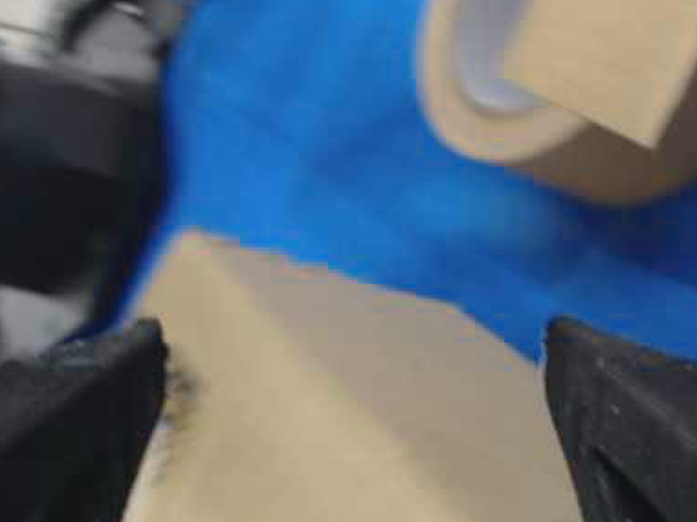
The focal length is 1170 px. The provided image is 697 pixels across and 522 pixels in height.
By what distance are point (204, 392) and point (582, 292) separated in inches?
4.85

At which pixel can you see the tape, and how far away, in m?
[624,22], 0.302 m

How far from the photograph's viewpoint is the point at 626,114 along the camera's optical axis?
0.956 ft

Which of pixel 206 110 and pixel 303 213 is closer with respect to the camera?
pixel 303 213

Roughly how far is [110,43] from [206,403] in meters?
0.44

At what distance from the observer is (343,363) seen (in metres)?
0.27

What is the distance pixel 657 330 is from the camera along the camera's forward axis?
1.069 feet

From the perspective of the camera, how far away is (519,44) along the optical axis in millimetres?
335

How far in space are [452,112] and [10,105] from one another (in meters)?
0.34

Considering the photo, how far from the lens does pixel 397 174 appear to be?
451 millimetres

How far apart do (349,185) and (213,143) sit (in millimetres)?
130

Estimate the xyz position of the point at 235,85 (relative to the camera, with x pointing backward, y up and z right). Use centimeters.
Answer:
(-58.0, 8.7, -5.6)

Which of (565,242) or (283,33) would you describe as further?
(283,33)

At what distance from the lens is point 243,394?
28.4 centimetres

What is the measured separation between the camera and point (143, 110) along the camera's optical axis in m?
0.63

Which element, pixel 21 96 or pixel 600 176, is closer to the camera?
pixel 600 176

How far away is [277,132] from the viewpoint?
53.7 cm

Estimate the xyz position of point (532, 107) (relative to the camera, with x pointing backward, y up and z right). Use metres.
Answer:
(-0.324, 0.042, 0.051)
